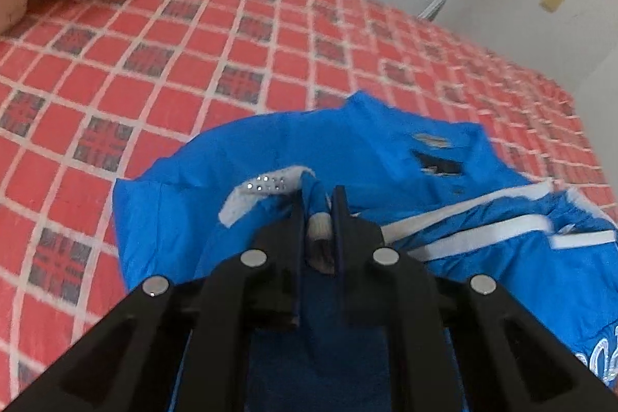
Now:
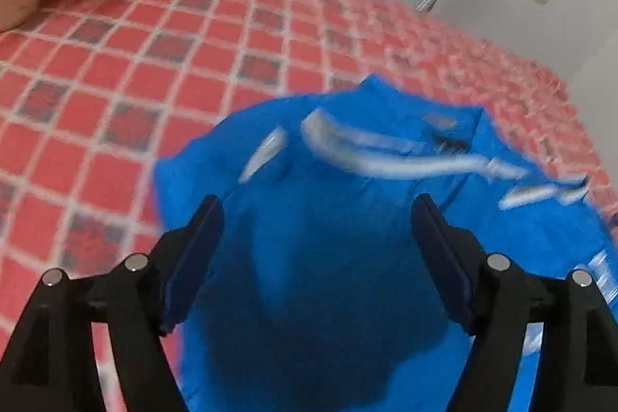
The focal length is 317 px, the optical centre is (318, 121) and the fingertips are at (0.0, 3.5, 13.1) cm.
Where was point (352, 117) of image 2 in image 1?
[333, 136]
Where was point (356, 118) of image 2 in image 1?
[337, 138]
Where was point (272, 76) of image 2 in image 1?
[252, 90]
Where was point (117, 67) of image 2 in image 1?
[94, 80]
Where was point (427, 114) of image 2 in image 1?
[418, 133]
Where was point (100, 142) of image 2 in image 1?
[72, 158]
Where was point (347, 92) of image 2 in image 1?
[331, 109]
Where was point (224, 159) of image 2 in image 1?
[185, 182]
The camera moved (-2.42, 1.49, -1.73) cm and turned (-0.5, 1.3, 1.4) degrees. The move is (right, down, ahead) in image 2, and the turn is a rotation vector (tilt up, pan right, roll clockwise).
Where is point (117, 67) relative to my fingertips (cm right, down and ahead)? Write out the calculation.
Match in image 1: (94, 80)
Lens distortion: too large to triangulate
Depth by eye ≈ 24.3 cm
Right of the camera ≈ -18.3 cm
Down from the camera ≈ -4.8 cm
Offset = (right, down, depth) - fingertips = (-18.3, -4.8, 24.3) - (0.0, 3.5, 13.1) = (-18.3, -8.3, 11.2) cm
Between the fingers? no
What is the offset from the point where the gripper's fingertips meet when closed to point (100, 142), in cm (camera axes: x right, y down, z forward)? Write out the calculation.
Match in image 1: (72, 158)
Lens distortion: too large to triangulate
Depth by eye ≈ 19.6 cm
Right of the camera ≈ -16.3 cm
Down from the camera ≈ 1.6 cm
Offset = (right, down, depth) - fingertips = (-16.3, 1.6, 19.6) - (0.0, 3.5, 13.1) = (-16.3, -1.9, 6.5) cm
Between the fingers? no
